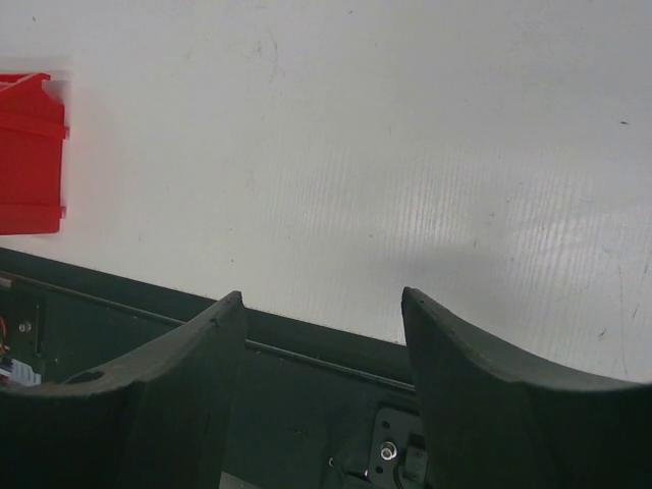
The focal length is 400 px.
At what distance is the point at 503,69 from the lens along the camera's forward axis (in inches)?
10.88

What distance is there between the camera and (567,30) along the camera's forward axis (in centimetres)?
26.1

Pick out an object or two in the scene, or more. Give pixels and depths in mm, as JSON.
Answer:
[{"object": "dark rail", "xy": [306, 352], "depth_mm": 352}]

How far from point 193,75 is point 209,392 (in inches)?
13.59

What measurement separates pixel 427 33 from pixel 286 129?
0.132 meters

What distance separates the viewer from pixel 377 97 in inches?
12.19

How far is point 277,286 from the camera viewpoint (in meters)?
0.354

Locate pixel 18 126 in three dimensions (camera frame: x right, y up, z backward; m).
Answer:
(-0.315, 0.126, -0.402)

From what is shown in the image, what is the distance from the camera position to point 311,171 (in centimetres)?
33.4

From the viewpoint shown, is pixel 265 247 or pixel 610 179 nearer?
pixel 610 179

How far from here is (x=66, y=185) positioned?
43.9 centimetres

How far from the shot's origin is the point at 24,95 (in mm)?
400

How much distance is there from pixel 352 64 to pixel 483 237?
0.554 ft

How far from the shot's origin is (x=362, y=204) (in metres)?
0.321

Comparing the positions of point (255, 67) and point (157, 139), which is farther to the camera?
point (157, 139)

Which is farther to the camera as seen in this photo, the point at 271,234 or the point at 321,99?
the point at 271,234

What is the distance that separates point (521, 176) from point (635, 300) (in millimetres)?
109

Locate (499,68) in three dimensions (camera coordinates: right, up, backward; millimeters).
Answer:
(121, 128, -277)
